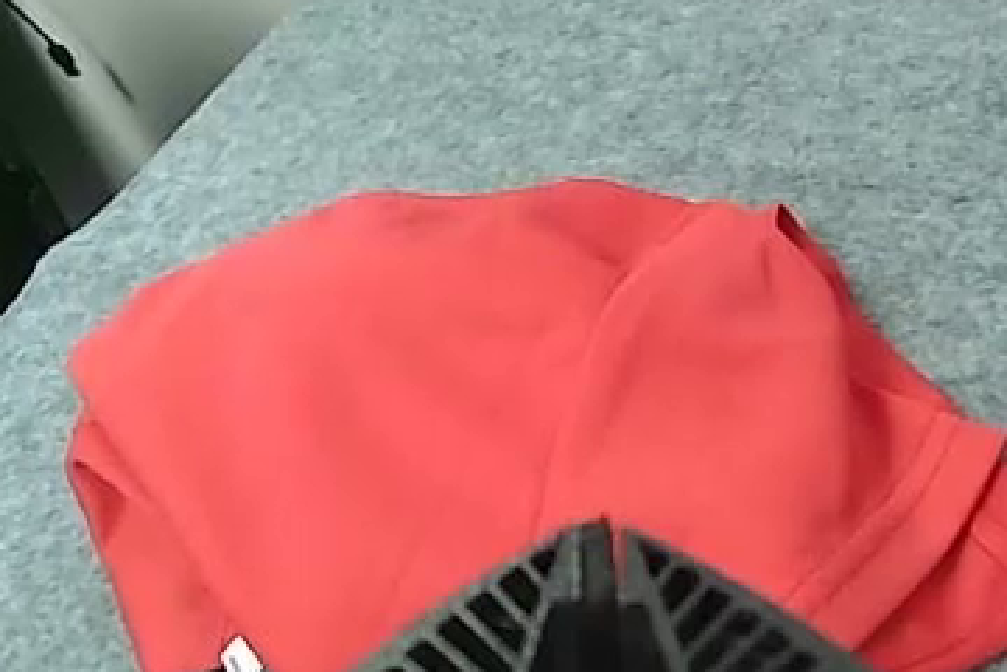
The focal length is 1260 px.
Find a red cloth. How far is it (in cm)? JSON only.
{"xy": [367, 401], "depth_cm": 28.3}
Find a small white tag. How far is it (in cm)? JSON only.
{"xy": [241, 667], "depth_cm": 28.5}
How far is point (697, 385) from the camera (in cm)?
26.9
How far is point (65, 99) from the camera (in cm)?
101.2
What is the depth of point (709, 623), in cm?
11.8
